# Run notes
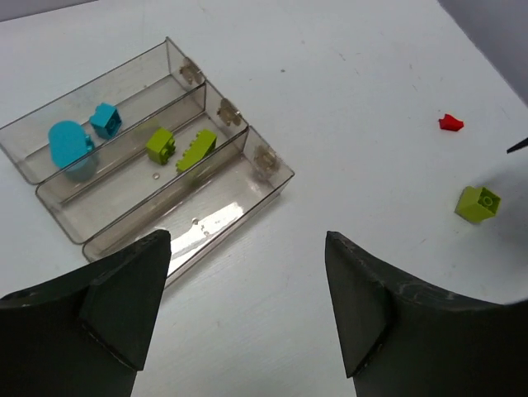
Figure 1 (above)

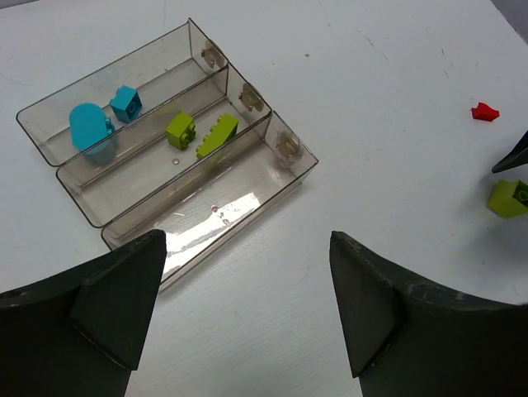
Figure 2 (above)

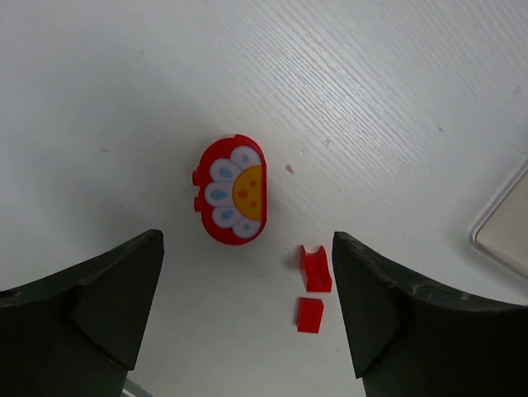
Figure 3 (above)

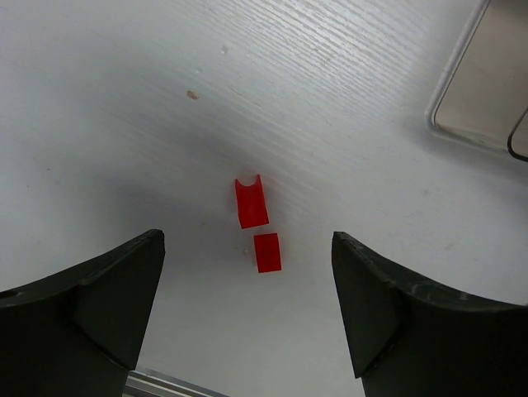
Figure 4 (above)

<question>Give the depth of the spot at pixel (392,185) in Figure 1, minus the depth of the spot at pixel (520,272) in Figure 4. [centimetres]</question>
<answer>23.2</answer>
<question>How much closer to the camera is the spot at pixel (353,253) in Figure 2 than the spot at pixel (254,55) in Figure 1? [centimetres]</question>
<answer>39.1</answer>
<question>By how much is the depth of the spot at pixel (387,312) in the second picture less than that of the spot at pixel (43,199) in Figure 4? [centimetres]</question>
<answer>11.9</answer>
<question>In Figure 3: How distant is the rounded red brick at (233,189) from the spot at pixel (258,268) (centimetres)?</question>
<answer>7.4</answer>
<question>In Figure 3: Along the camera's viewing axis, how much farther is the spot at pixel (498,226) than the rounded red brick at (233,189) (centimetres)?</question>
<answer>4.2</answer>
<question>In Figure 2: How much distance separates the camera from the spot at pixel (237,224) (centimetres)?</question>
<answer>38.8</answer>
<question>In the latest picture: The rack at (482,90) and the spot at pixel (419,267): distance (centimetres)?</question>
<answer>12.2</answer>
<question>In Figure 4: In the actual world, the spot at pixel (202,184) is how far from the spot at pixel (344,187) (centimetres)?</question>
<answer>9.0</answer>
